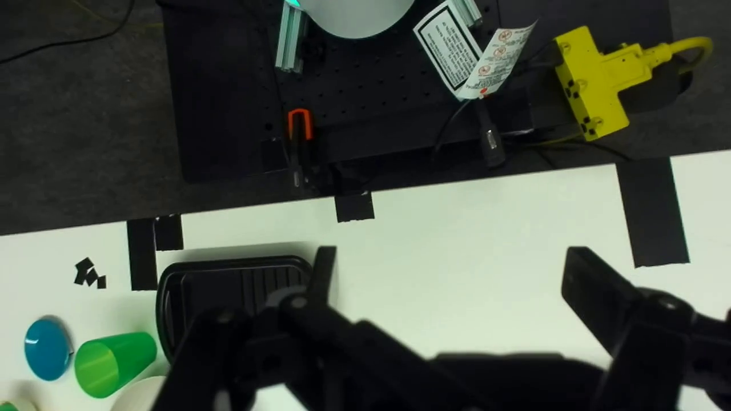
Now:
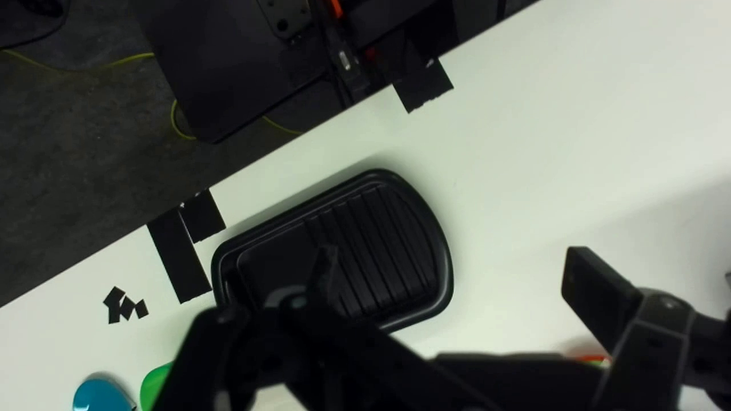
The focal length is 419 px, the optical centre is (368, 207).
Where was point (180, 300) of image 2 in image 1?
[133, 288]
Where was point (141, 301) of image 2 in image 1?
[103, 277]
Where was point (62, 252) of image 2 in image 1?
[62, 168]
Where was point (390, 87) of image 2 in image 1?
[332, 198]
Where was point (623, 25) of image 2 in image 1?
[499, 225]
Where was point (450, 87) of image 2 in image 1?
[372, 216]
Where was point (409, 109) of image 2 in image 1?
[339, 220]
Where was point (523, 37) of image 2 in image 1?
[432, 204]
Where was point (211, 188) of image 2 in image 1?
[182, 215]
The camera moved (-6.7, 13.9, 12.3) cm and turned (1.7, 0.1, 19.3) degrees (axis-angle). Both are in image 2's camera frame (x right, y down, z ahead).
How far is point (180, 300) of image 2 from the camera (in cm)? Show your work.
Same point in image 1: (133, 288)
Lens distortion: small
Without the rotation = (133, 288) rotated by (-1.7, -0.1, -19.3) degrees = (172, 375)
Shift in y = 375 − 300 = 75 px
Pixels from centre = 375 − 207 = 168 px
Depth = (focal length × move down − pixels from centre × move ahead) ÷ shift = (419 × 13.9 − 168 × 12.3) ÷ 75 = (5824.1 − 2066.4) ÷ 75 = 3757.7 ÷ 75 = 50.1 cm
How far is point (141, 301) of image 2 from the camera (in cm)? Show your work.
Same point in image 1: (103, 277)
Lens distortion: small
Without the rotation = (103, 277) rotated by (-1.7, -0.1, -19.3) degrees = (140, 375)
Shift in y = 375 − 301 = 74 px
Pixels from centre = 375 − 207 = 168 px
Depth = (focal length × move down − pixels from centre × move ahead) ÷ shift = (419 × 13.9 − 168 × 12.3) ÷ 74 = (5824.1 − 2066.4) ÷ 74 = 3757.7 ÷ 74 = 50.8 cm
